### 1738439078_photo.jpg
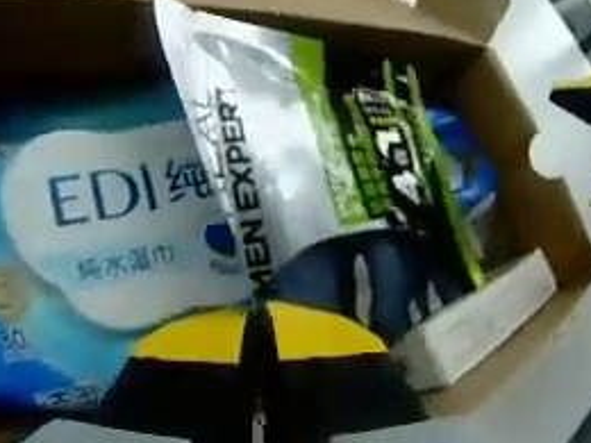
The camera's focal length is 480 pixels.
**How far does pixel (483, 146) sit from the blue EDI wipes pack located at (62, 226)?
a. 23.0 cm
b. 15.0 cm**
a. 23.0 cm

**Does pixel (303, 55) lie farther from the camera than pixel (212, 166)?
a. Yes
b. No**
a. Yes

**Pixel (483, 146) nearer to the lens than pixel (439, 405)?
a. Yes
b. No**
b. No

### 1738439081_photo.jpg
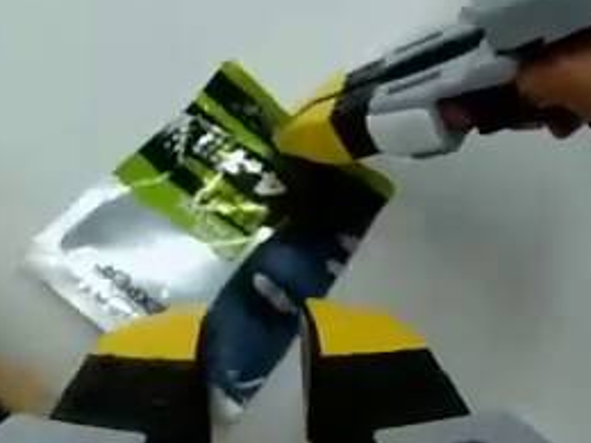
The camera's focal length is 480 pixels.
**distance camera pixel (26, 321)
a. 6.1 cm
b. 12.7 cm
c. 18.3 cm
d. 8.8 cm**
c. 18.3 cm

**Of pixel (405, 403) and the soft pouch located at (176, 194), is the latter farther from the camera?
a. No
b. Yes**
b. Yes

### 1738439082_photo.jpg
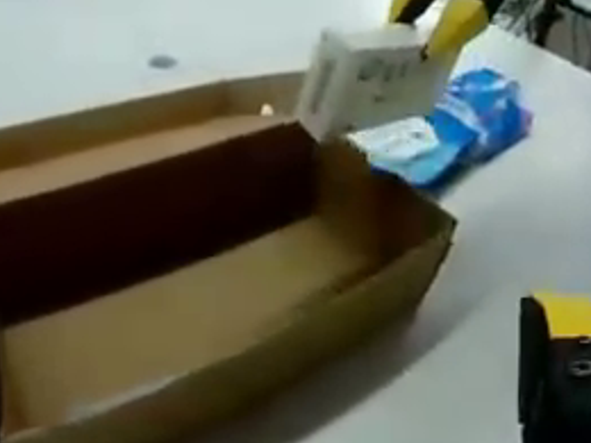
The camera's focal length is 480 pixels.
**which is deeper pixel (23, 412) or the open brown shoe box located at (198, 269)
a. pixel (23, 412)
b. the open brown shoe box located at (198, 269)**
b. the open brown shoe box located at (198, 269)

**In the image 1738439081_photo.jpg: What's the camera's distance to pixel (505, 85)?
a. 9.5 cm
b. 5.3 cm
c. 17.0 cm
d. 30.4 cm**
c. 17.0 cm

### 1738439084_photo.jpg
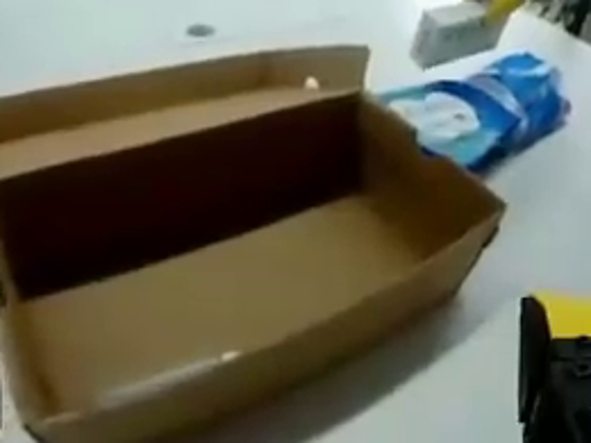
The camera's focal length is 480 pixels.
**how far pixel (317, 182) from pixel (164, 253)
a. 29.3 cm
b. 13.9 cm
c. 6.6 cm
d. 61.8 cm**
b. 13.9 cm

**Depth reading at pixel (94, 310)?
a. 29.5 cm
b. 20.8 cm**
a. 29.5 cm

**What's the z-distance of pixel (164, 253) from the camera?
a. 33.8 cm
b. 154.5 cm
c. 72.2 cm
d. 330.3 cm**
a. 33.8 cm

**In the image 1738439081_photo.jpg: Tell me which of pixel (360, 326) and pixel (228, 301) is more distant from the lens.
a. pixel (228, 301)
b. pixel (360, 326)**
a. pixel (228, 301)

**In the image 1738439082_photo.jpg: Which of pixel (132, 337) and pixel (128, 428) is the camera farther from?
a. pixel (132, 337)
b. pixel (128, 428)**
a. pixel (132, 337)

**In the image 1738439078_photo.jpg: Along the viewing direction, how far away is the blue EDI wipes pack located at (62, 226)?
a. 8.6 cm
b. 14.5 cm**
b. 14.5 cm

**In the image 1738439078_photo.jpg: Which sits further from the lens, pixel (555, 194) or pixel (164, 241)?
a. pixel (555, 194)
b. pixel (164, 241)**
a. pixel (555, 194)

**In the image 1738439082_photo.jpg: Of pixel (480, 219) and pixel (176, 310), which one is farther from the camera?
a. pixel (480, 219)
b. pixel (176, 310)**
a. pixel (480, 219)

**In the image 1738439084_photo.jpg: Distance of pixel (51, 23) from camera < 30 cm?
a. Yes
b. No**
b. No

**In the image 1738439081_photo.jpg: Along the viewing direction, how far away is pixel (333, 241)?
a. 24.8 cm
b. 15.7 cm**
a. 24.8 cm

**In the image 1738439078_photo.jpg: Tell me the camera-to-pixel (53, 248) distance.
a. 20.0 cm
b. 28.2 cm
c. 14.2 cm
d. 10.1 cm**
c. 14.2 cm

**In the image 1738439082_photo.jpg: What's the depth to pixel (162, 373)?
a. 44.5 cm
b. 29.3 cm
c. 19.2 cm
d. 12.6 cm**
b. 29.3 cm

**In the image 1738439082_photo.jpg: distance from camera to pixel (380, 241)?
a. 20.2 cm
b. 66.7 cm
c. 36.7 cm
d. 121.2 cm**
c. 36.7 cm

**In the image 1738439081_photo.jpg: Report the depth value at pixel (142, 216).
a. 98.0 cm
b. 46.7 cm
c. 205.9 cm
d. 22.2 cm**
d. 22.2 cm

